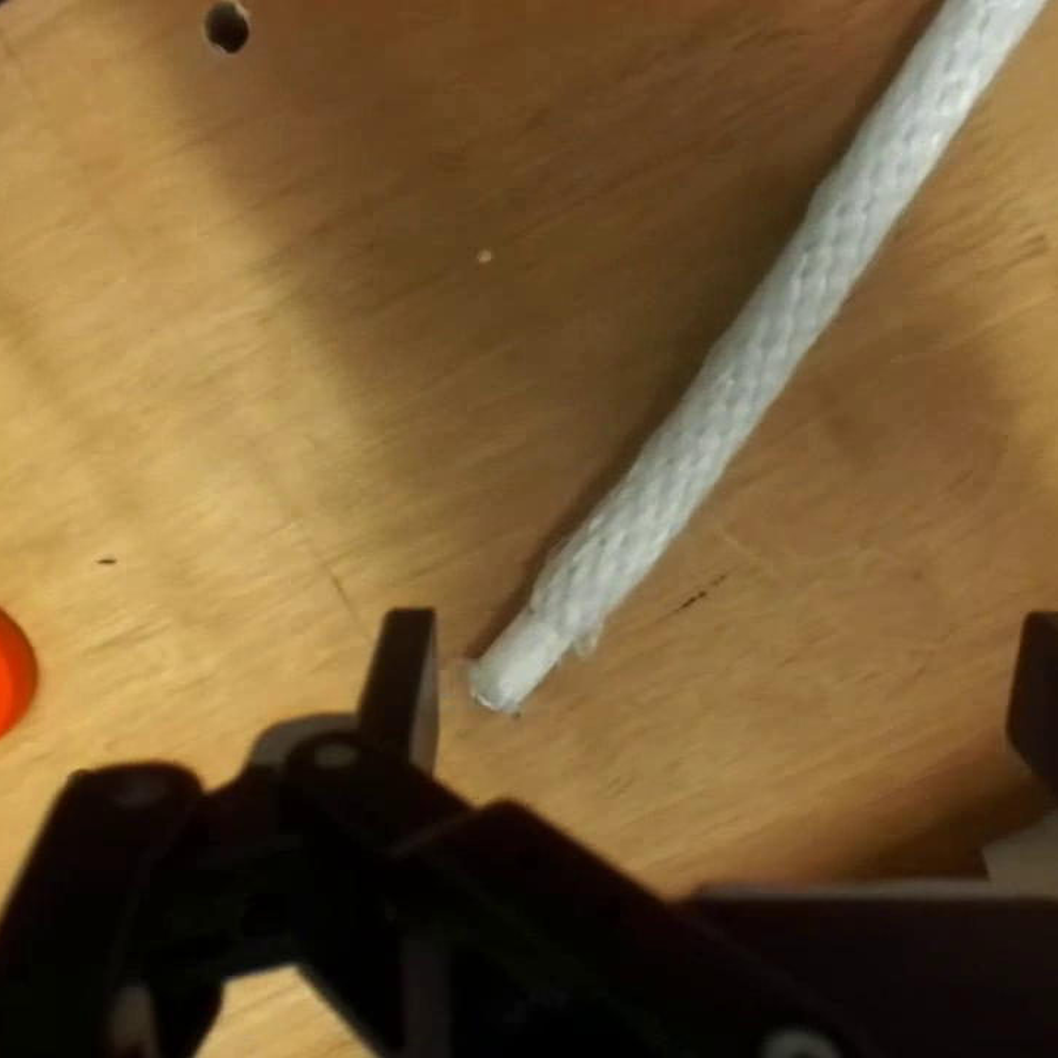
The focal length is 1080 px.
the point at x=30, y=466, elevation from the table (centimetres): 0.0
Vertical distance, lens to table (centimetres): 23.5
